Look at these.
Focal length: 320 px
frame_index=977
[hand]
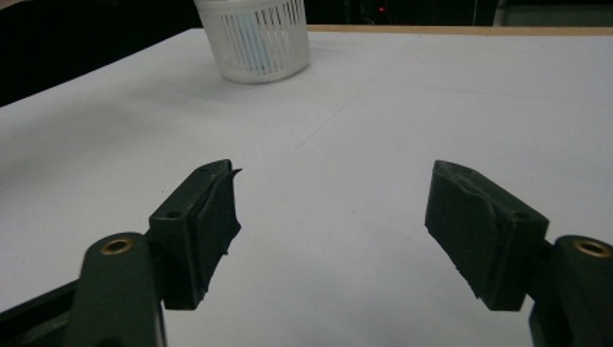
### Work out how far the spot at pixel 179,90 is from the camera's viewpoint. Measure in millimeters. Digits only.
408

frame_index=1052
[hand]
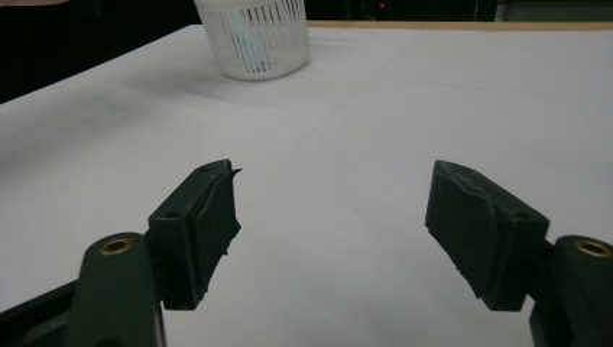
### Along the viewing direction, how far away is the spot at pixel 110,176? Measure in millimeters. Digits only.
270

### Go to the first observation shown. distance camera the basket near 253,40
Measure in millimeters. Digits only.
336

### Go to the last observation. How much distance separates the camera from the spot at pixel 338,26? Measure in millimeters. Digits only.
493

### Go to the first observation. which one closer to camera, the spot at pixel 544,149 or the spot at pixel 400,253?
spot at pixel 400,253

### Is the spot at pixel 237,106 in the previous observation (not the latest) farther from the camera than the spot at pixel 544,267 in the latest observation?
Yes.

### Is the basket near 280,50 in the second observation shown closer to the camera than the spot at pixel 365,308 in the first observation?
No.

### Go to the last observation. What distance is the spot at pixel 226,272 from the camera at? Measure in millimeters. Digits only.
175

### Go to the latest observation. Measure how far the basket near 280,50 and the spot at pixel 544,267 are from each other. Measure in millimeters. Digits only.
337

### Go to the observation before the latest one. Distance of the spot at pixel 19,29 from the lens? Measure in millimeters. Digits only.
637

